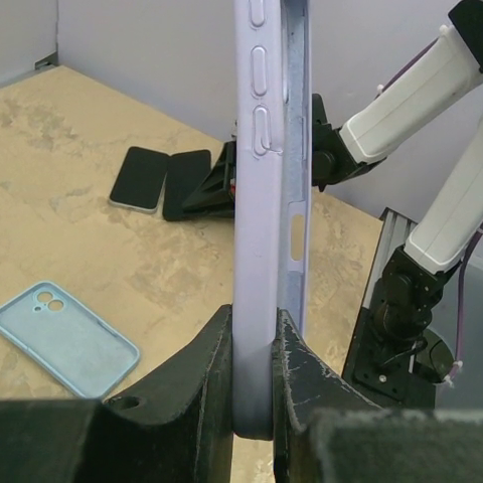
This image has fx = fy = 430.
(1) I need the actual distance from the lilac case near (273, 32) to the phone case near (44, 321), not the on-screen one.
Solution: 0.463 m
